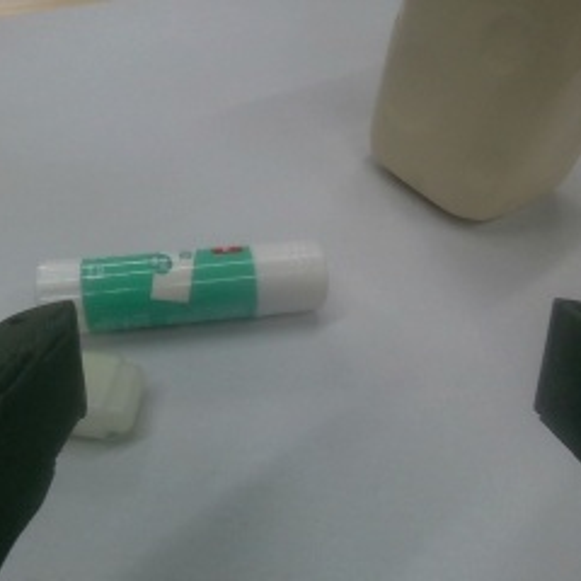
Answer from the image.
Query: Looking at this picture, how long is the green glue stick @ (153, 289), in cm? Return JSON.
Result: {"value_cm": 9.5}
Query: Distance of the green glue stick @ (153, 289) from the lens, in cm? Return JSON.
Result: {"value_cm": 17.2}
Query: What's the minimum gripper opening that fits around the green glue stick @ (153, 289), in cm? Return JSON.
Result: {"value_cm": 2.4}
